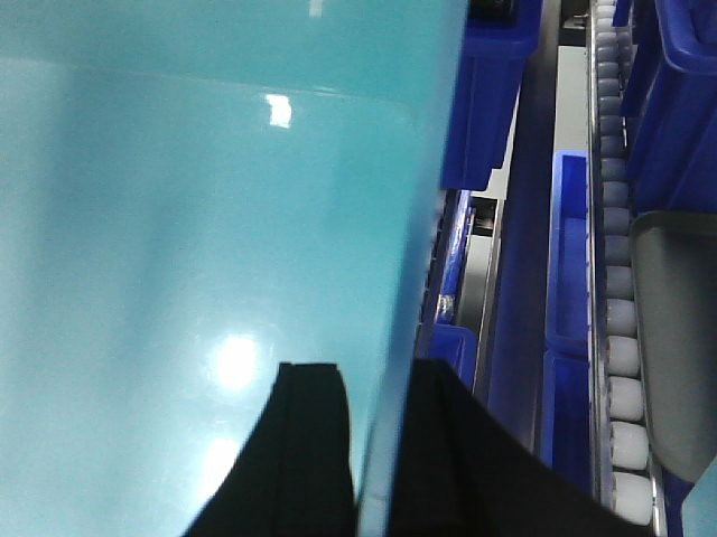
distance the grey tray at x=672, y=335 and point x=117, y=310 Roughly 0.409 m
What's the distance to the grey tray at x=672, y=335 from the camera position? Roughly 0.437 m
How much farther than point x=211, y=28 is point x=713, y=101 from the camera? Roughly 0.202 m
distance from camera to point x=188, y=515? Roughly 0.195 m
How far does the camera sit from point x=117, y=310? Roughly 0.205 m
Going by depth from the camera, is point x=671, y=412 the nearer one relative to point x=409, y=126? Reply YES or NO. NO
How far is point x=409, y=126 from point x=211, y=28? Roughly 0.084 m
